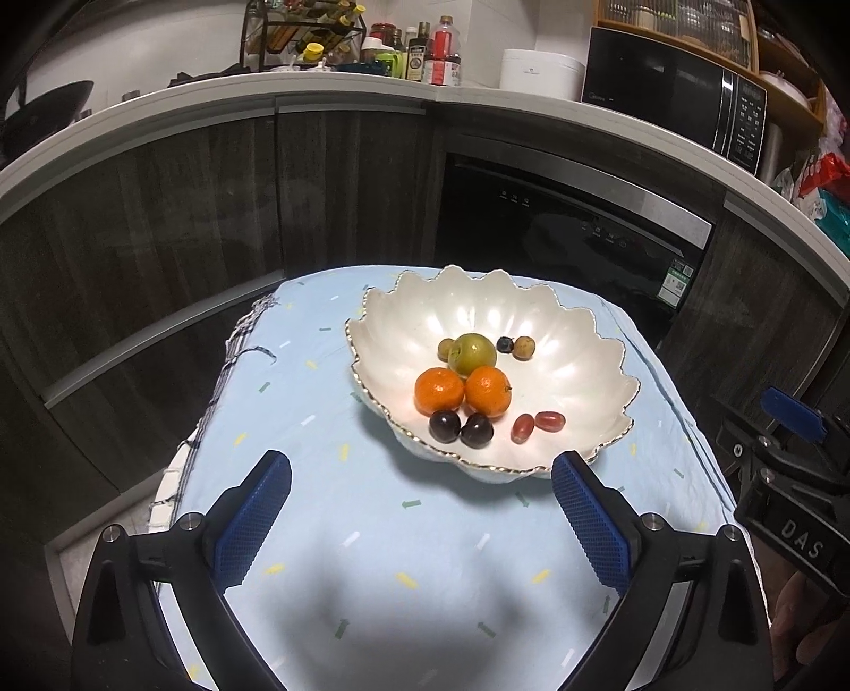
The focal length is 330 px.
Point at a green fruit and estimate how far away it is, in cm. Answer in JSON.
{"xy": [472, 353], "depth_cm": 30.3}
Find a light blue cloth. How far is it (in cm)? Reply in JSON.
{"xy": [372, 532], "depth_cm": 21.3}
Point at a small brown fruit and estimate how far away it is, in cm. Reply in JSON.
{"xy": [524, 347], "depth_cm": 35.3}
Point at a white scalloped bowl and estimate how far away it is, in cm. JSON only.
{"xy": [574, 340], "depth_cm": 34.9}
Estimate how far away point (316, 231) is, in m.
0.590
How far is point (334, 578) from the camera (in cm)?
18.2
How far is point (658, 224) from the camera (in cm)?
40.1
